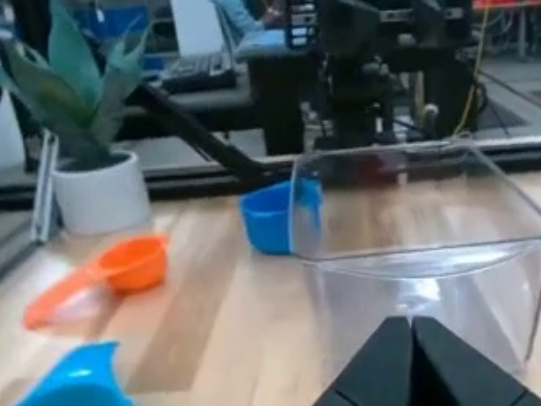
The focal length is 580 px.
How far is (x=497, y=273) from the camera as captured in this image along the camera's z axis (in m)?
0.301

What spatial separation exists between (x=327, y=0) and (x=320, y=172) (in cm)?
15.2

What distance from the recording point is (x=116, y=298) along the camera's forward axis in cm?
53.0

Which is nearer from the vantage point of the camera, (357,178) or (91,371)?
(91,371)

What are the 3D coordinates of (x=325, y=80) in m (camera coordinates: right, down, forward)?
(0.068, -0.145, 0.698)

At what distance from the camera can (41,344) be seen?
0.471 m

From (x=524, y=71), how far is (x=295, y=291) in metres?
4.491

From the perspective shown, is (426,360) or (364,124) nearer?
(426,360)

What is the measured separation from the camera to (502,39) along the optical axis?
14.569ft

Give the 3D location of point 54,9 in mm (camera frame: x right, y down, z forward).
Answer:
(-236, -213, 699)

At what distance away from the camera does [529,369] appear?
34.8 cm

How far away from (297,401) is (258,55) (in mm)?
845

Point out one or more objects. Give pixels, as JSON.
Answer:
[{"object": "basket", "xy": [423, 250]}]

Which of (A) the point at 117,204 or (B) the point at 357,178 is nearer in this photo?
(B) the point at 357,178

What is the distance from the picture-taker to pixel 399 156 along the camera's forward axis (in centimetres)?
53.4

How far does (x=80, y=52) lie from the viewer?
2.310 ft

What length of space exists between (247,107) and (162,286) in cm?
67.0

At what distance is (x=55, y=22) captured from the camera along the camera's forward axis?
696 millimetres
